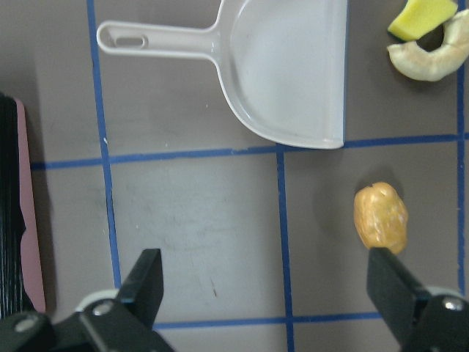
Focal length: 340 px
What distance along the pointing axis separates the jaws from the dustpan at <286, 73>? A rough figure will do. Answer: 32 cm.
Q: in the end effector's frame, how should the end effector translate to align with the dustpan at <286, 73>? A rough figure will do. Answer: 4 cm right; 11 cm up.
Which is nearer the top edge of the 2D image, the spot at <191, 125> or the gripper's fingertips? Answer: The spot at <191, 125>.
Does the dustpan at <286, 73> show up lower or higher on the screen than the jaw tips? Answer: Higher.
